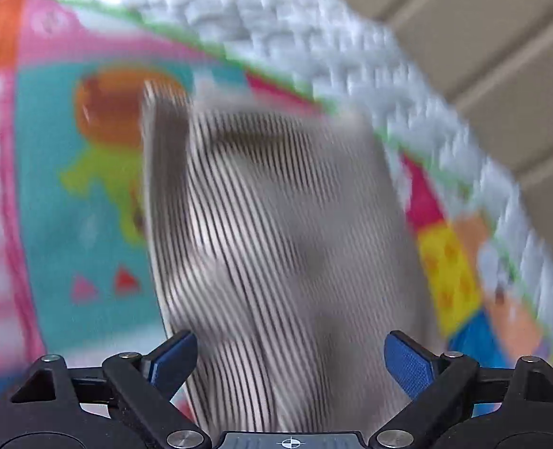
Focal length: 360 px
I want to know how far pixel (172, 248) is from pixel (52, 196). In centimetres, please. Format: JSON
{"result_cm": 8.5}
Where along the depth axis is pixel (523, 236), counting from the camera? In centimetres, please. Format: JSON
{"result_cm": 40.4}
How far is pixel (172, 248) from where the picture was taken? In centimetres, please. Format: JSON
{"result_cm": 16.5}
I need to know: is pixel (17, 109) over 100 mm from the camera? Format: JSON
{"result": true}
